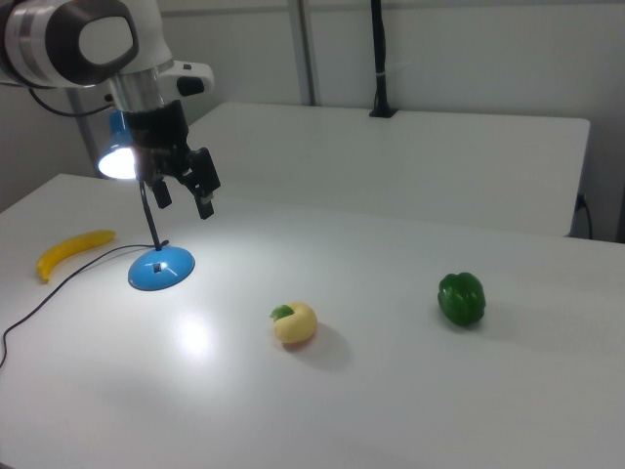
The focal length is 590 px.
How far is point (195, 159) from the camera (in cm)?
77.3
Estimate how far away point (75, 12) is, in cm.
62.3
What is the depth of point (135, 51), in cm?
69.1
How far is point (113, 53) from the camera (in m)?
0.657
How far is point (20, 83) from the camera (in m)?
0.697
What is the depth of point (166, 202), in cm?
89.0
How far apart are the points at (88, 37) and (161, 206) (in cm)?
30.4
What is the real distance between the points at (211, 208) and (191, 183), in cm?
4.8
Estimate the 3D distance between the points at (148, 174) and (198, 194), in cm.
9.2
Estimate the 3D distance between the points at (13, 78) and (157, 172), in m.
0.226
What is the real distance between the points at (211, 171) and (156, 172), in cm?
10.4
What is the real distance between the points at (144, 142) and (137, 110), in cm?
4.1
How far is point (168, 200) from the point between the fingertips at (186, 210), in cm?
4.3
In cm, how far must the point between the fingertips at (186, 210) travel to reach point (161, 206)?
4.4
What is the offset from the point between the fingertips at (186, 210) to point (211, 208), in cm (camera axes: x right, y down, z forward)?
4.3, -0.1, -3.6
